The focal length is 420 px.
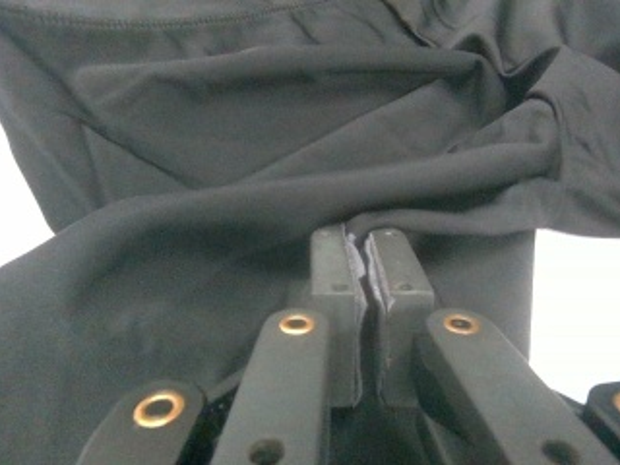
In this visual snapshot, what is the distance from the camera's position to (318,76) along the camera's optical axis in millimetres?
160

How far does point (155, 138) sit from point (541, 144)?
131 mm

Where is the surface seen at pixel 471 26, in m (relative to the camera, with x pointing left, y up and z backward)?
(-0.071, 0.091, -0.184)

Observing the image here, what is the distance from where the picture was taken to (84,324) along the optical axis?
0.320 feet

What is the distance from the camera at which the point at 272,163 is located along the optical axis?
0.144 meters

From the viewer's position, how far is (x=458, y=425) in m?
0.060

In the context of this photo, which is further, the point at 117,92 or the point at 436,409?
the point at 117,92

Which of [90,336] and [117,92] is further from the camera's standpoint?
[117,92]

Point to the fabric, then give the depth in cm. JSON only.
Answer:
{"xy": [243, 146], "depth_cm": 14.5}

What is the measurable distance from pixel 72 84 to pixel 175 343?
9.1 centimetres

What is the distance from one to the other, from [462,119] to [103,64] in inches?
5.32

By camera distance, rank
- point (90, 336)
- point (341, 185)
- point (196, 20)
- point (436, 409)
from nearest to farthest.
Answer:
point (436, 409) < point (90, 336) < point (341, 185) < point (196, 20)

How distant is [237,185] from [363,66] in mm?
77

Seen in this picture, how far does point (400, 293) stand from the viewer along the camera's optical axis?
7.7 centimetres

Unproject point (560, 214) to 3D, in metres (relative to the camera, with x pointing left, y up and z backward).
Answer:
(-0.091, 0.007, -0.151)

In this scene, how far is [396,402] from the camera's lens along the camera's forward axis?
0.263 ft

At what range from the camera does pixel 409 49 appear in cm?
16.7

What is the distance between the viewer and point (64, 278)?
9.7 centimetres
